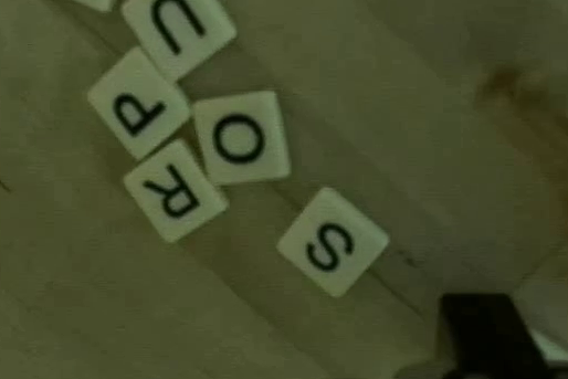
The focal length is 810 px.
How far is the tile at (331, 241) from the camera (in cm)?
17.7
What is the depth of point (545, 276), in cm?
16.9
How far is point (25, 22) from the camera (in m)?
0.181
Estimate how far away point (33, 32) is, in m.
0.181
